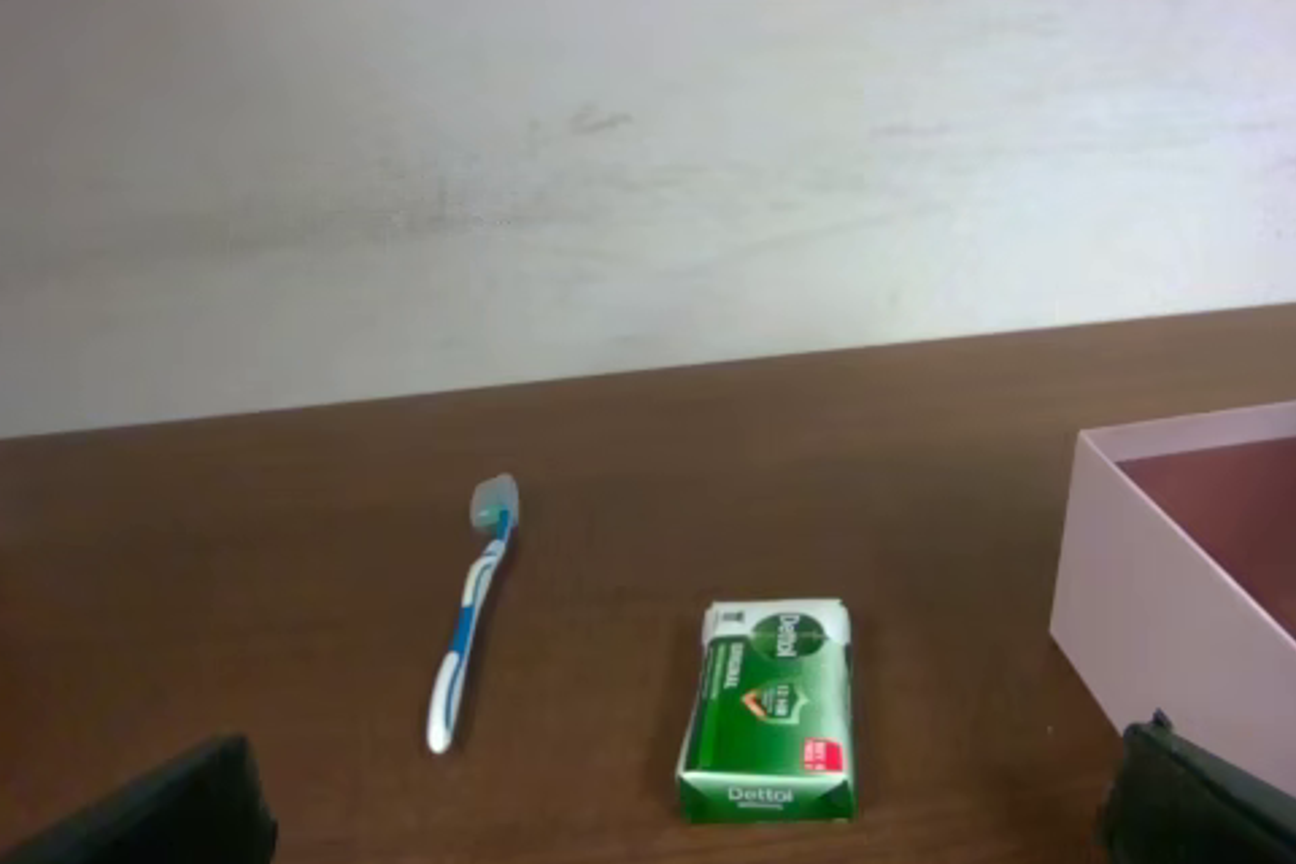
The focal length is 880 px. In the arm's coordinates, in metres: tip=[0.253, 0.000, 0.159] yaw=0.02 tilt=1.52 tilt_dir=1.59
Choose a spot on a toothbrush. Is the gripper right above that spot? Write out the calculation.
Toothbrush: at (495, 508)
Going straight down, the gripper lands: below the picture
Gap right in the picture: about -0.119 m
Gap up in the picture: about 0.326 m
Picture right, in the arm's axes = (cos(yaw), sin(yaw)) = (cos(0.02), sin(0.02)) = (1.000, 0.020)
Picture up, in the arm's axes = (-sin(yaw), cos(yaw)) = (-0.020, 1.000)
Move = gap right * picture right + gap up * picture up = -0.119 * (1.000, 0.020) + 0.326 * (-0.020, 1.000) = (-0.126, 0.324) m
New position = tip + move = (0.253, 0.000) + (-0.126, 0.324) = (0.127, 0.324) m
Distance to move = sqrt((-0.126)^2 + 0.324^2) = 0.348 m
Lined up (within 0.02 m)? 0.348 >= 0.02, so no
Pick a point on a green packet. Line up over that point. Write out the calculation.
Green packet: at (765, 754)
Going straight down, the gripper lands: below the picture
Gap right in the picture: about 0.010 m
Gap up in the picture: about 0.134 m
Picture right, in the arm's axes = (cos(yaw), sin(yaw)) = (cos(0.02), sin(0.02)) = (1.000, 0.020)
Picture up, in the arm's axes = (-sin(yaw), cos(yaw)) = (-0.020, 1.000)
Move = gap right * picture right + gap up * picture up = 0.010 * (1.000, 0.020) + 0.134 * (-0.020, 1.000) = (0.007, 0.134) m
New position = tip + move = (0.253, 0.000) + (0.007, 0.134) = (0.260, 0.134) m
Distance to move = sqrt(0.007^2 + 0.134^2) = 0.134 m
Lined up to begin with (within 0.02 m)? 0.134 >= 0.02, so no
